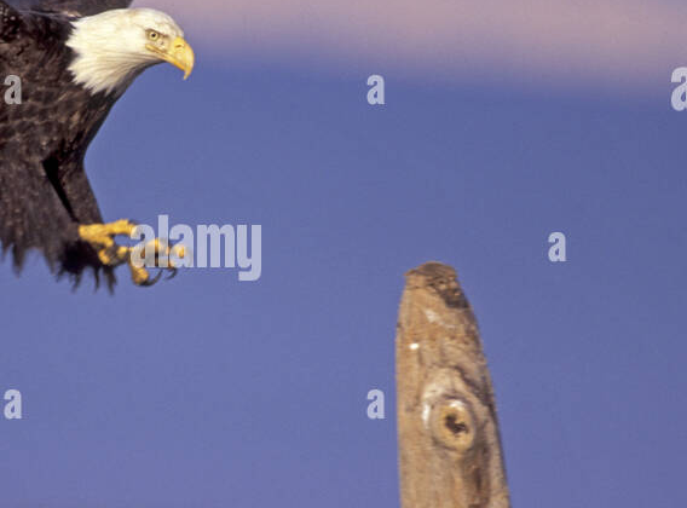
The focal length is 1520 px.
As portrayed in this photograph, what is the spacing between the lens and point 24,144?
13.7 feet

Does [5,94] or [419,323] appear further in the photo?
[5,94]

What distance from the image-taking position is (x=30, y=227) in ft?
13.4

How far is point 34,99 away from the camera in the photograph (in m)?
4.17

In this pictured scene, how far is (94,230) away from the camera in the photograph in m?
4.01

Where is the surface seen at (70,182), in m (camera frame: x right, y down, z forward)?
(-0.78, -0.21, 4.31)

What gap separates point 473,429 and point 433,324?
0.74ft

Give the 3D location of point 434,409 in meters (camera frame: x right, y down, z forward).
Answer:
(0.17, 0.29, 2.89)

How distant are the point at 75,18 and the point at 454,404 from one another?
79.2 inches

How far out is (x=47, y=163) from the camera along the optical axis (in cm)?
425

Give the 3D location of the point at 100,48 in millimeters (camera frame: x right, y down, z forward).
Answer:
(-669, -567, 4176)

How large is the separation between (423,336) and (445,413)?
0.55ft

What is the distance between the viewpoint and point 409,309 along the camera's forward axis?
3.00m

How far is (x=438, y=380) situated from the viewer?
2919mm

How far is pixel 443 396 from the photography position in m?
2.90

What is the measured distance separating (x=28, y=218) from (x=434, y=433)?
165 cm

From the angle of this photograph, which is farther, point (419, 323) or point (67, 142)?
point (67, 142)

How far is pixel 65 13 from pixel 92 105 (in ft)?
1.32

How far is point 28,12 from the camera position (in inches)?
167

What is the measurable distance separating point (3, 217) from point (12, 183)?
10cm
